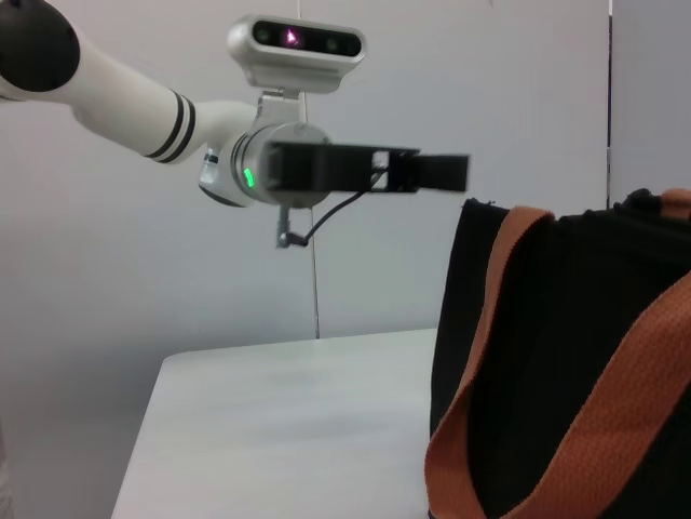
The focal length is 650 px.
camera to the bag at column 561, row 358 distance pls 30.2 centimeters
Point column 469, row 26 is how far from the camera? 84.5 centimeters
